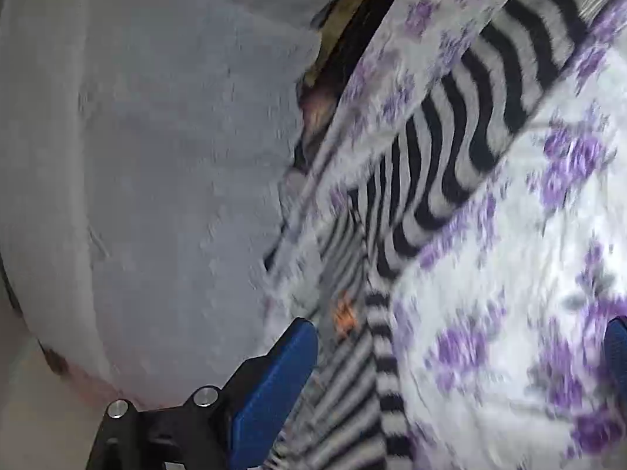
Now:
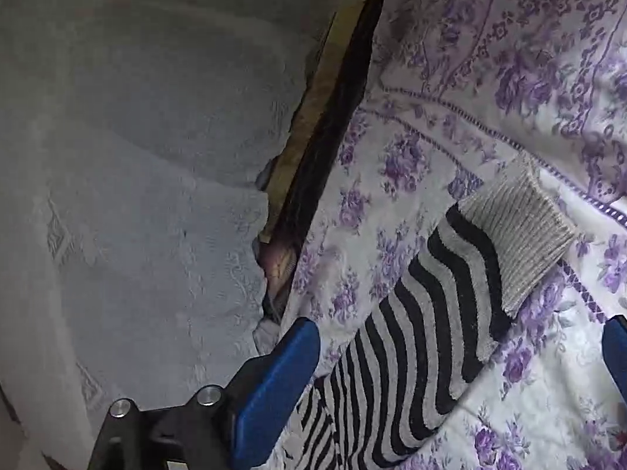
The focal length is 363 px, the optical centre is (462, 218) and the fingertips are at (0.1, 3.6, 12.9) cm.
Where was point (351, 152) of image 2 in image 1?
out of view
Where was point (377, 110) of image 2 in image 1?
out of view
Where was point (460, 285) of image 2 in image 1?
[536, 26]
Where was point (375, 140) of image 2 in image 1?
out of view
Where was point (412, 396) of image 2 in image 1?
[473, 137]
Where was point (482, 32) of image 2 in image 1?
out of view
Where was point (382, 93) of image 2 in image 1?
out of view
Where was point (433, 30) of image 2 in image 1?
out of view
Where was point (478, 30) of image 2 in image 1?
out of view
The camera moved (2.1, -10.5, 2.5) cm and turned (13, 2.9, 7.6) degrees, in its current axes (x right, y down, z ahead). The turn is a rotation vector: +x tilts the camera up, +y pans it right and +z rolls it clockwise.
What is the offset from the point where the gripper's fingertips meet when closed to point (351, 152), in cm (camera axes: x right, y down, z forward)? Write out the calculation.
Match in image 1: out of view, so can't triangulate
Depth by eye: about 33.3 cm
Right of the camera: about -10.6 cm
Down from the camera: about -6.4 cm
Offset = (right, down, depth) - fingertips = (-10.6, -6.4, 33.3) - (0.1, 3.6, 12.9) = (-10.7, -10.0, 20.4) cm
Would the fingertips close on that exact spot? no
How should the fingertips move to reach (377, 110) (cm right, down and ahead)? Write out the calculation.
Match in image 1: out of view, so can't triangulate
Depth by eye: about 31.4 cm
Right of the camera: about -7.7 cm
Down from the camera: about -9.9 cm
Offset = (right, down, depth) - fingertips = (-7.7, -9.9, 31.4) - (0.1, 3.6, 12.9) = (-7.8, -13.5, 18.5) cm
Would the fingertips close on that exact spot? no
